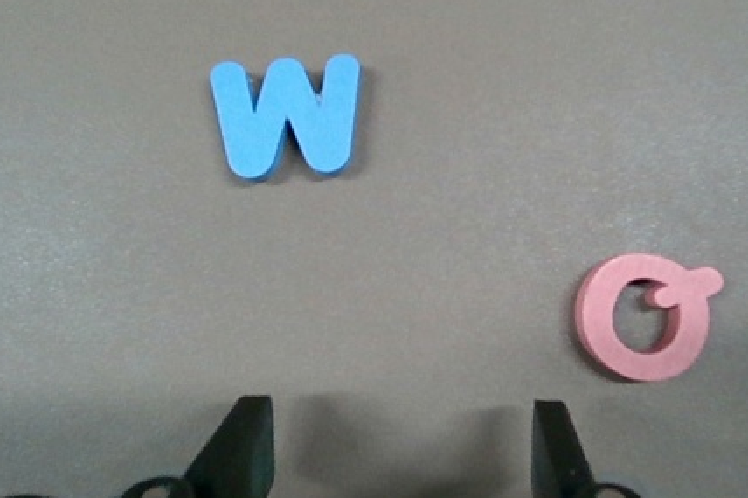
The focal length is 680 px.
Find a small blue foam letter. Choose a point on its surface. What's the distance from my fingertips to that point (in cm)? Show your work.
Where the fingertips would meet: at (401, 450), depth ≈ 16.4 cm
Small blue foam letter: at (254, 121), depth ≈ 17.4 cm
Ahead = object depth − fingertip depth = 17.4 − 16.4 = 1.0 cm
Right of the fingertips ≈ -3.8 cm
Down from the fingertips ≈ -8.1 cm
Distance = √(ahead² + right² + down²) = √(1.0² + (-3.8)² + (-8.1)²) = 9.0 cm
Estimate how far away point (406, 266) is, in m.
0.177
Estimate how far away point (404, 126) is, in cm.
18.4
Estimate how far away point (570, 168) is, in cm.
18.5
